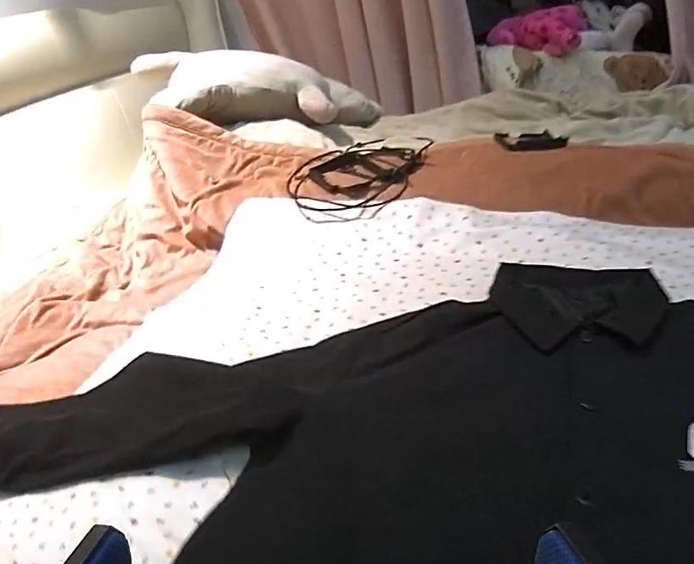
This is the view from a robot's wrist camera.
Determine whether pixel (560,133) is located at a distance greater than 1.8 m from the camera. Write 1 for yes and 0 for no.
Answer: 0
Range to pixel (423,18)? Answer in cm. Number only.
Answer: 135
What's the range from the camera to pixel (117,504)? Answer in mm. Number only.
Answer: 369
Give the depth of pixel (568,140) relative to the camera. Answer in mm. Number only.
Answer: 816
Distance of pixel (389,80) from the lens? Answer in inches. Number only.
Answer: 59
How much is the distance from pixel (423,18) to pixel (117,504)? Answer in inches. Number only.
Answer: 56
